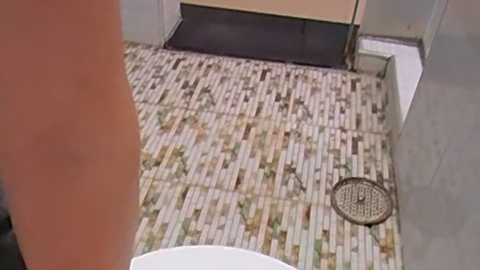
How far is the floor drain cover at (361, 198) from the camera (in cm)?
113.5
